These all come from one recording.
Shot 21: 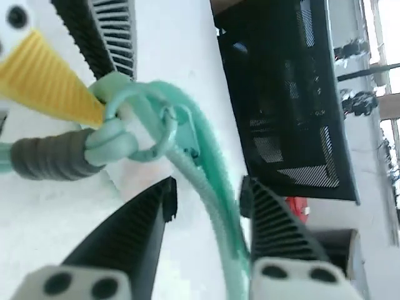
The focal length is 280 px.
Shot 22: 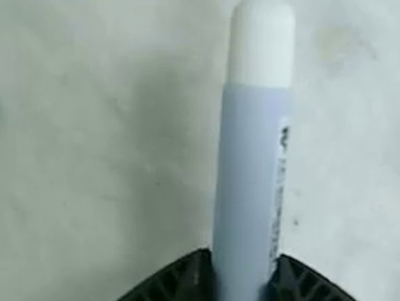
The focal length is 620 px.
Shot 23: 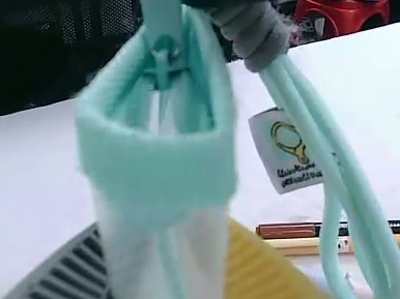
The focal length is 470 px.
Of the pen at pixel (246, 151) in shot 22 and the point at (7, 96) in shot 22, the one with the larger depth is the point at (7, 96) in shot 22.
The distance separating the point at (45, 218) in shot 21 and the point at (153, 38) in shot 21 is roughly 0.272 meters.
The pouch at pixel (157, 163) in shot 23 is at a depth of 0.113 meters.
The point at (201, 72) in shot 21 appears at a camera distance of 0.487 meters.
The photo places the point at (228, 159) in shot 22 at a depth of 0.124 meters.
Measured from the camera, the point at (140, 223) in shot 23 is 0.120 meters away.
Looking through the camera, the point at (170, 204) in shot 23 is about 0.117 meters away.
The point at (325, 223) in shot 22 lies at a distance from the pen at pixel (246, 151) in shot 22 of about 0.036 meters.
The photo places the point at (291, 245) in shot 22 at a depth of 0.146 meters.
